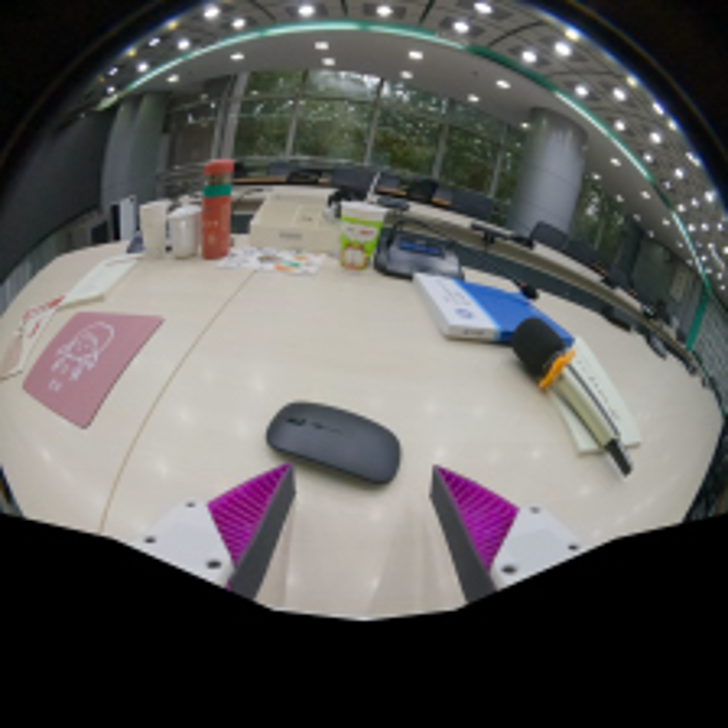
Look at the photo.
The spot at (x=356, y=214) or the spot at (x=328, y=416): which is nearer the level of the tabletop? the spot at (x=328, y=416)
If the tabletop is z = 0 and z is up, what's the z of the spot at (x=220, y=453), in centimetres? 0.0cm
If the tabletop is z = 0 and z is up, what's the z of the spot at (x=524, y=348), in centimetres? 3.7cm
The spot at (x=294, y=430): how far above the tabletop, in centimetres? 2.0cm
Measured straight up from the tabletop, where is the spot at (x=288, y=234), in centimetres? 3.6cm
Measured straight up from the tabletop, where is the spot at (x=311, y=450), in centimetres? 2.0cm
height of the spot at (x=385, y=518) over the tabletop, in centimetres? 0.0cm
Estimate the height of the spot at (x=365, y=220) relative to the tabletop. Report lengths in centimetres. 11.1cm
